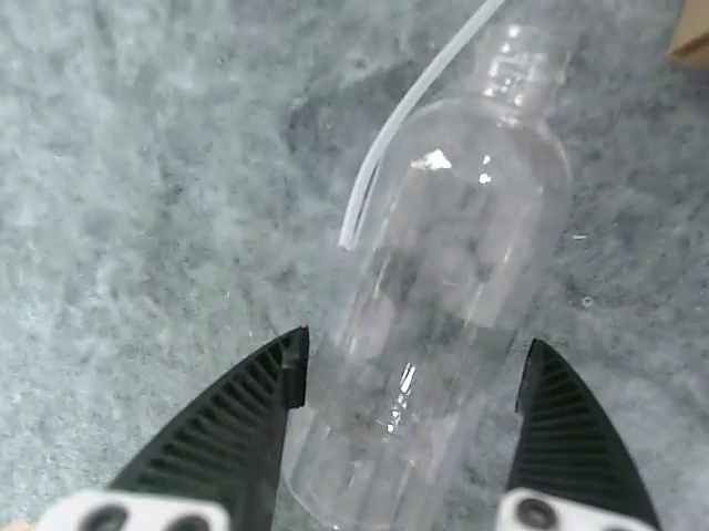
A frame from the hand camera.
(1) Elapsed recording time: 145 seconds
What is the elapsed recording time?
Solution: The elapsed recording time is 145 seconds.
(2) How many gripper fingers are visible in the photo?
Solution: Two gripper fingers are visible.
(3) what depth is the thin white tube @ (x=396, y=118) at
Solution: Approx. 15.5 centimeters.
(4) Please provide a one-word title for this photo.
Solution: Bottle
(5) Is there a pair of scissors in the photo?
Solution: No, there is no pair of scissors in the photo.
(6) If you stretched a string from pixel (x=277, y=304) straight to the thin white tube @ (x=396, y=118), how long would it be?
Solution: Approx. 7.3 centimeters.
